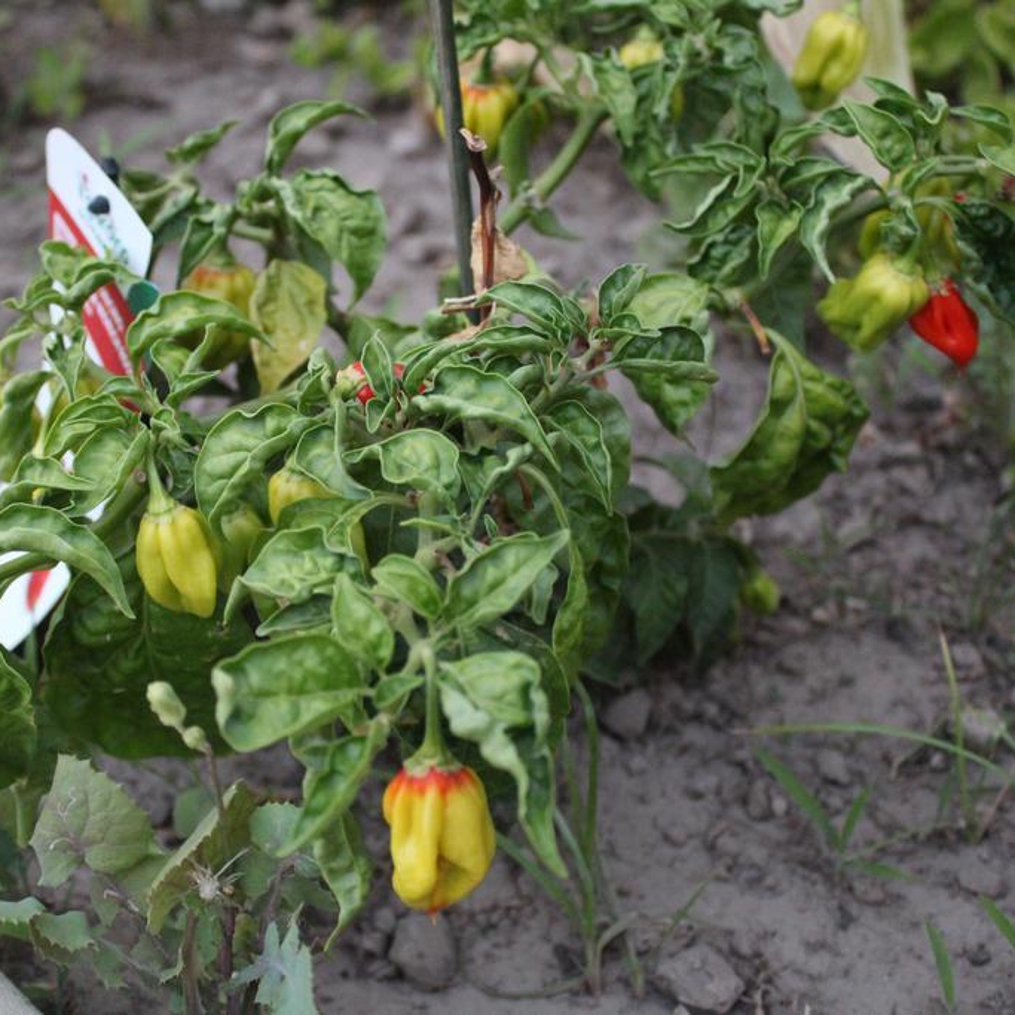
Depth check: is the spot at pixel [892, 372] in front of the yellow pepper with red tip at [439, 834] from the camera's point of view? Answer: no
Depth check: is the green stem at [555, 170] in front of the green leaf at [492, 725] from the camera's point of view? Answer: no
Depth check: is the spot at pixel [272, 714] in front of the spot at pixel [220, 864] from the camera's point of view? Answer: yes
